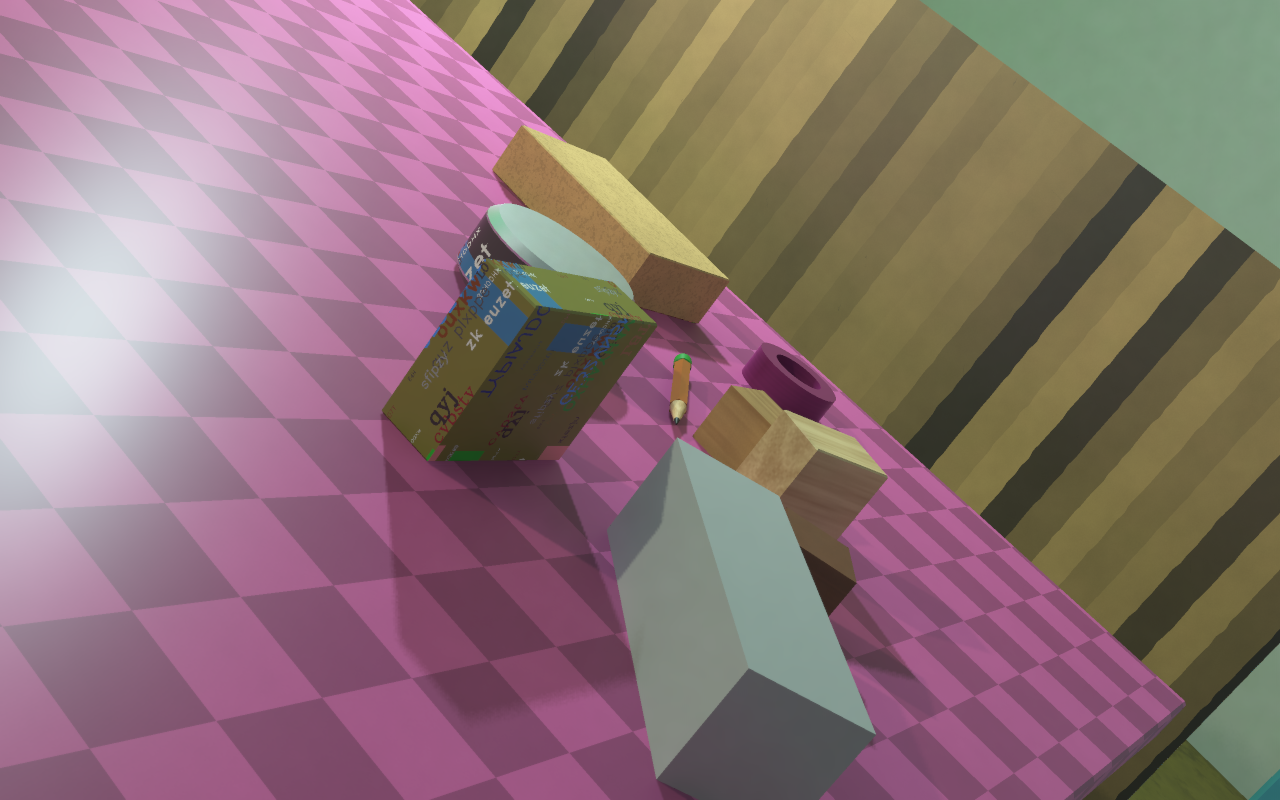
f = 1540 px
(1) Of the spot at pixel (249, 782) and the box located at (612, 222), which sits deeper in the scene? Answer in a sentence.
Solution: It would be the box located at (612, 222).
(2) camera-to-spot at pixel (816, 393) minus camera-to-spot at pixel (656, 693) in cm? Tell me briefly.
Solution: 38.9 centimeters, approximately.
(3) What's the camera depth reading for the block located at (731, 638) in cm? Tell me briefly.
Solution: Somewhere near 46.5 centimeters.
